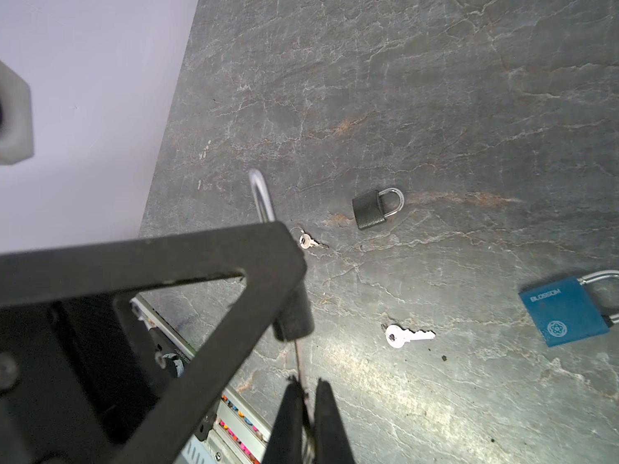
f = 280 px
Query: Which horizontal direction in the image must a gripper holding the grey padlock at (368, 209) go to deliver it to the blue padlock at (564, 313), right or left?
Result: Right.
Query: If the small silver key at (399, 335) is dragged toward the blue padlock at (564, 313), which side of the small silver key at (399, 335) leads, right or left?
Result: Right.
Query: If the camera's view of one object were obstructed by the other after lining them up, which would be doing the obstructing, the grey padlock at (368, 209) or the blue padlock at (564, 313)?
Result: The blue padlock.
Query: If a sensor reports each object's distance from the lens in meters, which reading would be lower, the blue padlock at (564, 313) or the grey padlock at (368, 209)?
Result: The blue padlock.
